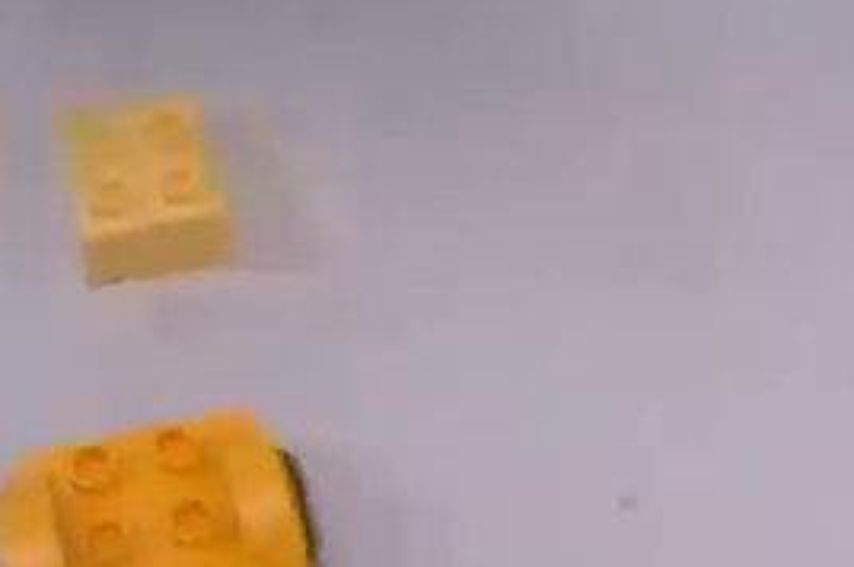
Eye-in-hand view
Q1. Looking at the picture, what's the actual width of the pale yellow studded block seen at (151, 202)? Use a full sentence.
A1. The real-world width of the pale yellow studded block seen at (151, 202) is close to 3.0 centimetres.

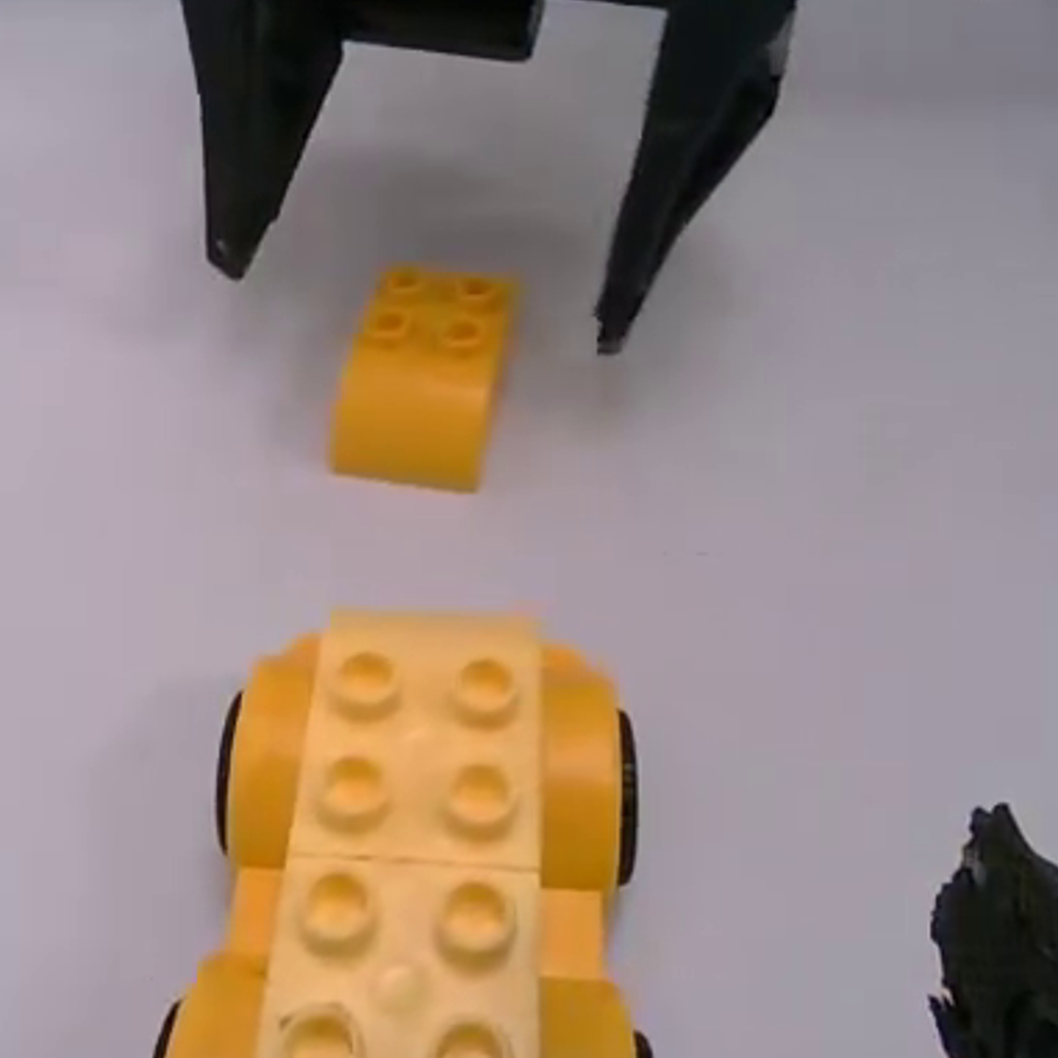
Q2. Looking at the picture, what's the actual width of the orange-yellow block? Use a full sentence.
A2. The real-world width of the orange-yellow block is close to 3.2 centimetres.

